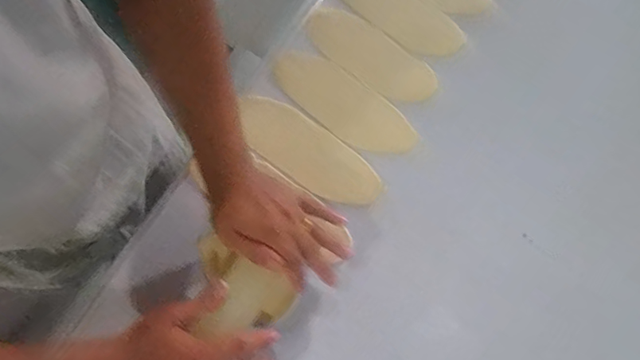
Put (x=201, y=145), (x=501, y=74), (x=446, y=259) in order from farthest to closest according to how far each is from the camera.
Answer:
(x=501, y=74) > (x=446, y=259) > (x=201, y=145)

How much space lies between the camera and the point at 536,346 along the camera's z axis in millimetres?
604

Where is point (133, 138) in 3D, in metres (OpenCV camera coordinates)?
(-0.239, -0.052, 0.607)

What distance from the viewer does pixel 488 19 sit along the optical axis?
0.66 m

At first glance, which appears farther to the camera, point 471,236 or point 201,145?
point 471,236

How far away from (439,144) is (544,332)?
27.3 centimetres

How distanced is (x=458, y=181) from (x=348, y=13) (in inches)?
10.65

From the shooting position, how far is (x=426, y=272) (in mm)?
566

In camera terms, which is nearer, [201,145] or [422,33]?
[201,145]

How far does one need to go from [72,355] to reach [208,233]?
0.17 meters

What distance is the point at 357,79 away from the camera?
2.028 feet

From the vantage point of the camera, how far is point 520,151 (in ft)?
1.95

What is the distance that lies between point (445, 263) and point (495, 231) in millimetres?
74

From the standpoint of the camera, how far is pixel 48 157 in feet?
1.20

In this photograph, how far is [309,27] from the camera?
2.063 ft

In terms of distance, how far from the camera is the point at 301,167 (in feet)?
1.90

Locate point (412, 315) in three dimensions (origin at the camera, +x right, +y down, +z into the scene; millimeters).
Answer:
(115, 167, 586)

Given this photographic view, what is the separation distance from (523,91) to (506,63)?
1.84 inches

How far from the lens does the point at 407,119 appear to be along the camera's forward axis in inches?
23.95

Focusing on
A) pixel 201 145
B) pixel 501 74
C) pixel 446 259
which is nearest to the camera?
pixel 201 145

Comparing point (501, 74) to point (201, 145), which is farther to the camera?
point (501, 74)

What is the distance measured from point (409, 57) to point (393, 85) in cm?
5.0

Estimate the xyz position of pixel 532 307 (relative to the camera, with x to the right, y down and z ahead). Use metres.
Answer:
(0.267, 0.161, 0.598)
